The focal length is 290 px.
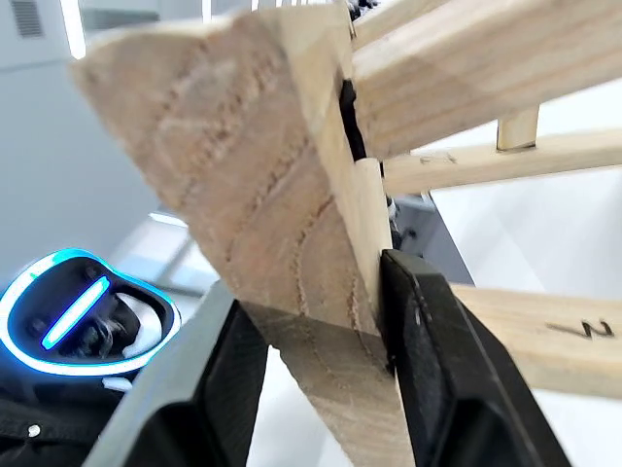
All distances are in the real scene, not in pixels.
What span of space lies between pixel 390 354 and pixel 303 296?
3.1cm

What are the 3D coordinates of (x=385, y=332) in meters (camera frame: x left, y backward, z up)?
(-0.016, -0.075, -0.022)

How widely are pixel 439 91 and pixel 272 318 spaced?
60 mm

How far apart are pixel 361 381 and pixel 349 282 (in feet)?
0.128

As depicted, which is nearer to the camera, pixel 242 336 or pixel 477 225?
pixel 242 336

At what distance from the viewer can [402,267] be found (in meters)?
0.075

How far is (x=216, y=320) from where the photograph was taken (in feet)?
0.205

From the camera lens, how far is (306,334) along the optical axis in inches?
2.74

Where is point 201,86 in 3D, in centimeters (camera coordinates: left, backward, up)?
(1.8, -4.3, 2.4)

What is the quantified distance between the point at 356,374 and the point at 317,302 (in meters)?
0.030

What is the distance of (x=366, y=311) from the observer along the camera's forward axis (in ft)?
0.213

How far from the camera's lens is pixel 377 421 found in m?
0.101

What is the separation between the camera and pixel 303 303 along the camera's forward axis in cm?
6.4

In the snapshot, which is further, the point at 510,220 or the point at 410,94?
the point at 510,220

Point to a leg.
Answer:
[486, 58]

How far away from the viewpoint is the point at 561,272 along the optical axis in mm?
310

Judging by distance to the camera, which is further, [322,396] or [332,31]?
[322,396]

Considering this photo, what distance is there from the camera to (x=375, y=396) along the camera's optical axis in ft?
0.293
